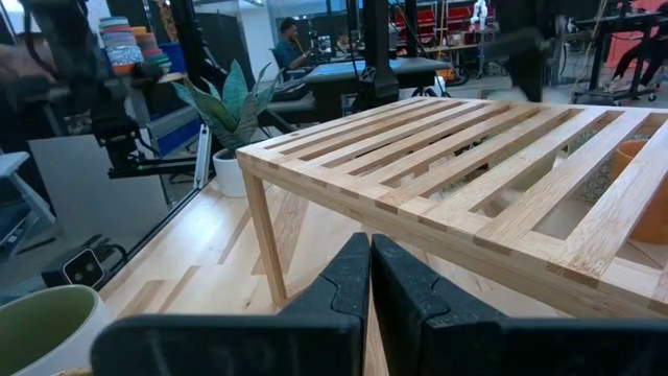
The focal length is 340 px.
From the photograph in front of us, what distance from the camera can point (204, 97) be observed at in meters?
0.605

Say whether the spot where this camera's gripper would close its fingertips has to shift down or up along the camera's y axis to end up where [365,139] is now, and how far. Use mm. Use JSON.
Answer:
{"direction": "up", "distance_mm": 61}

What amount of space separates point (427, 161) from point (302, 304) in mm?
176

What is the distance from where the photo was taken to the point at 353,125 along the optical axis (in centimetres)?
32.7

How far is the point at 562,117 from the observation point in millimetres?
289

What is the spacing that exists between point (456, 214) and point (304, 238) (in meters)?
0.357

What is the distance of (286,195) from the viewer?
25.07 inches

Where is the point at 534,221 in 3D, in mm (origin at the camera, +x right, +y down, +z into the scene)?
(83, 13, 140)

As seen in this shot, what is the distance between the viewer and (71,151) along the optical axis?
226.6 centimetres

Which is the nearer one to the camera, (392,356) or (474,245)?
(392,356)

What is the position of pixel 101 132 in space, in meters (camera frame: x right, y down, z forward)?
(-0.554, -0.141, 0.798)

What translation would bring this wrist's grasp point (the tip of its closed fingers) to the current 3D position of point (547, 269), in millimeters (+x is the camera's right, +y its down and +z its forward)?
(64, 9, 9)

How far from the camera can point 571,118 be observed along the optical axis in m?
0.272

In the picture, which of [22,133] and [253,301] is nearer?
[253,301]

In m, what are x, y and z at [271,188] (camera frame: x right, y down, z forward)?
(-0.126, -0.006, 0.677)

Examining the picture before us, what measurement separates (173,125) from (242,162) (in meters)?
2.992

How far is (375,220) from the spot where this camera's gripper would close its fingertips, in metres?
0.074

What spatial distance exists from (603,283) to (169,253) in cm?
51.4

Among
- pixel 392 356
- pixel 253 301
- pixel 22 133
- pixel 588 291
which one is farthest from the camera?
pixel 22 133

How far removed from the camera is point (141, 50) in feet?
8.616

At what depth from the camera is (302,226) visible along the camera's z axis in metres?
0.524

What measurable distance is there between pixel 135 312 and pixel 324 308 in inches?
15.96

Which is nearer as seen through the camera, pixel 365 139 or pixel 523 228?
pixel 523 228

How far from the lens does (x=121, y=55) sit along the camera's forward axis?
245.9 centimetres

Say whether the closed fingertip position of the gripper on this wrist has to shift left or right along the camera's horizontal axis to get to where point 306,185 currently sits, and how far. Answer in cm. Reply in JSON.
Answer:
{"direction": "left", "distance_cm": 3.0}

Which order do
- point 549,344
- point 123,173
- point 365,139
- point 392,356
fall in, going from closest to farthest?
1. point 549,344
2. point 392,356
3. point 365,139
4. point 123,173

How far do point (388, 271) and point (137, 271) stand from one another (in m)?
0.483
